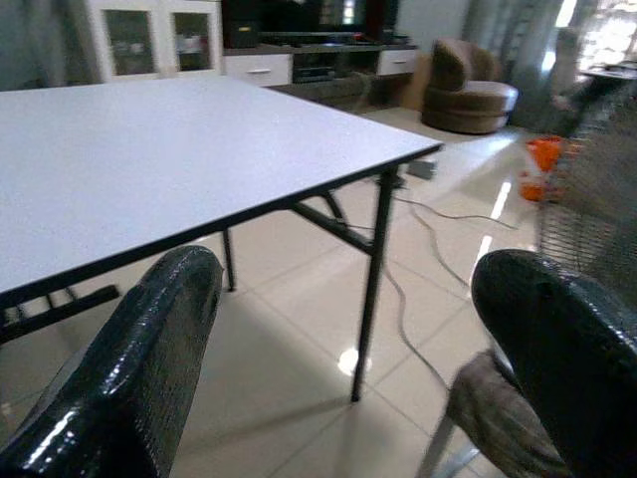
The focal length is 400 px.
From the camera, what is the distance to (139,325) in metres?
0.066

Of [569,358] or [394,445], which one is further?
[394,445]

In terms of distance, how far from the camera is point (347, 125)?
0.803m

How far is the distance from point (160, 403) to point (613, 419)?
7.3 cm

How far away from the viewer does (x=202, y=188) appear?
50.1 centimetres

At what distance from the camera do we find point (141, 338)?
6.4cm

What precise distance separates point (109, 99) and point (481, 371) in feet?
3.004

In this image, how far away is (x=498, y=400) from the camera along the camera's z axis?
1.845ft

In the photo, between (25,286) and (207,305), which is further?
(25,286)

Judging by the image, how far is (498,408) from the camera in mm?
556

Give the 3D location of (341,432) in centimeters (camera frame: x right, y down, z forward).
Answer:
(5.3, 45.2, 91.7)

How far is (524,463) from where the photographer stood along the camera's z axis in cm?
52.1

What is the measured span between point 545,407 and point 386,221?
71.3cm

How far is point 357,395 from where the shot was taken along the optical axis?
99.0 cm

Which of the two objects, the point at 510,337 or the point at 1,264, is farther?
the point at 1,264

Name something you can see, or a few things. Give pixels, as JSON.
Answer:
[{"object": "brown armchair", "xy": [468, 95]}, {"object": "cable", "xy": [437, 213]}]

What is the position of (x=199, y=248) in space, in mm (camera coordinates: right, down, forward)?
(-28, 3, 94)

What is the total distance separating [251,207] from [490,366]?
1.405 feet
